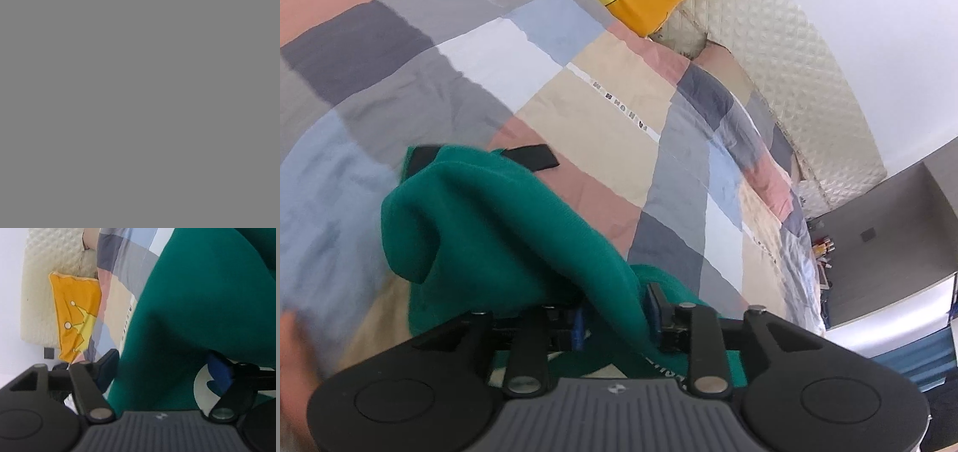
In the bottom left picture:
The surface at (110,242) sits 82.4 cm from the camera.
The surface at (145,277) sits 61.3 cm from the camera.
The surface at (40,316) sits 134.5 cm from the camera.
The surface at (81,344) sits 127.3 cm from the camera.
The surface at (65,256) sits 112.7 cm from the camera.
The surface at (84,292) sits 112.9 cm from the camera.
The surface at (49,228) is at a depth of 101.1 cm.
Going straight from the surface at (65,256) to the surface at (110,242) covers 44.7 cm.
